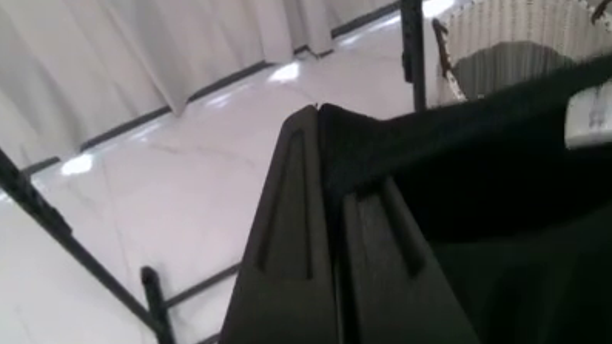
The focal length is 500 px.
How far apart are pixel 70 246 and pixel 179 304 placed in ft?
1.515

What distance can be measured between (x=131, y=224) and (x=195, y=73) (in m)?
0.575

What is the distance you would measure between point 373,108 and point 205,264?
69.5 cm

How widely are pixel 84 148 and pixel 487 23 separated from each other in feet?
4.303

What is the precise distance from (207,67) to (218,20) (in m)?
0.170

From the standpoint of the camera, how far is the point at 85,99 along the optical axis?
159.4 centimetres

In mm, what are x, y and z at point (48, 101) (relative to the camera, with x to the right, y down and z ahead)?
(-818, -224, 1524)

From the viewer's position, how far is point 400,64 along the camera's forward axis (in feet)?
5.583

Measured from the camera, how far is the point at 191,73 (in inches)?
66.85

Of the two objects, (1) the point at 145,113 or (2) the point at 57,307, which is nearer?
(2) the point at 57,307

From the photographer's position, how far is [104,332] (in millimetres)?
1244

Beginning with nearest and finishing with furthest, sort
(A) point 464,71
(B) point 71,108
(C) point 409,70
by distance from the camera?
(C) point 409,70
(A) point 464,71
(B) point 71,108

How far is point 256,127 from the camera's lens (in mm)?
1617

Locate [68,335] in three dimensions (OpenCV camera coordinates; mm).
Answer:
(-604, 417, 1255)

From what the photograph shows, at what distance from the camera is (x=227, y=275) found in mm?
1268

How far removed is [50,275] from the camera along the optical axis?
4.529 feet

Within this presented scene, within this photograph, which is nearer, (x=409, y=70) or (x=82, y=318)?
(x=409, y=70)

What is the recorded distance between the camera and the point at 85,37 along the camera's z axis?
4.831 ft

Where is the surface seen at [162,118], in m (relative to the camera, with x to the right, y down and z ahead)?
(-0.499, -0.186, 1.704)

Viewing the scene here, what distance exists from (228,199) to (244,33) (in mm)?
615

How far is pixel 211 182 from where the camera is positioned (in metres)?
1.501

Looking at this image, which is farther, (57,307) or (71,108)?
(71,108)

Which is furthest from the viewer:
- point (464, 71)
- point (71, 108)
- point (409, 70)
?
point (71, 108)
